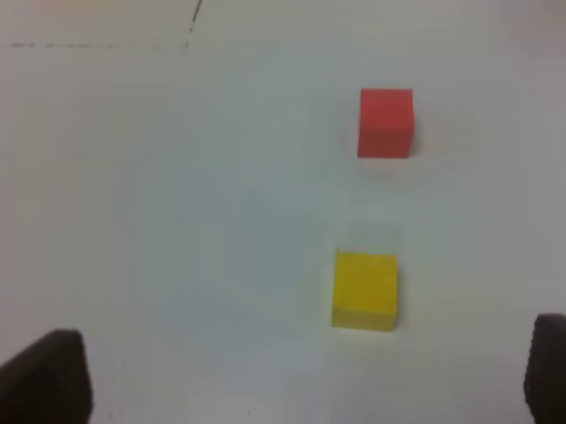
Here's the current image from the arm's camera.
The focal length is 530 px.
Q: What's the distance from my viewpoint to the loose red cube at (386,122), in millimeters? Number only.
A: 406
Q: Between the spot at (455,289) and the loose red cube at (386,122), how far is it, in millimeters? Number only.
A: 133
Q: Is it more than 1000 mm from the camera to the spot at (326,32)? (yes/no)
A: no
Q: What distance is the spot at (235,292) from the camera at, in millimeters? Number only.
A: 378
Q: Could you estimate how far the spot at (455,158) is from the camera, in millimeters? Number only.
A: 427
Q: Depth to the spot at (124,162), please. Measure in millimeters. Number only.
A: 446
